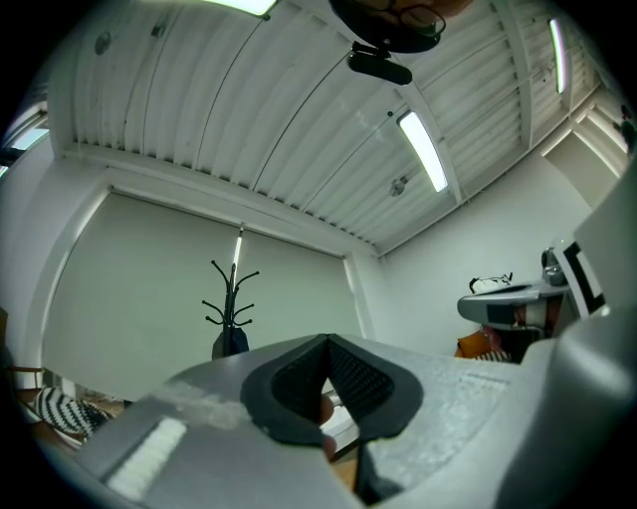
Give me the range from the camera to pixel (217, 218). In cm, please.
Its depth is about 147.5 cm.
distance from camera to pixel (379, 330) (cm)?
It's 195.5 cm away.
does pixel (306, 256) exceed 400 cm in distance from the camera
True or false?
false
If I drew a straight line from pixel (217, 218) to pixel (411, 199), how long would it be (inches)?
Somewhere around 107.7 in.
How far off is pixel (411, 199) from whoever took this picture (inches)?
Close to 82.7 in.
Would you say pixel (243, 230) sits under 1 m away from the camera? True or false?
false
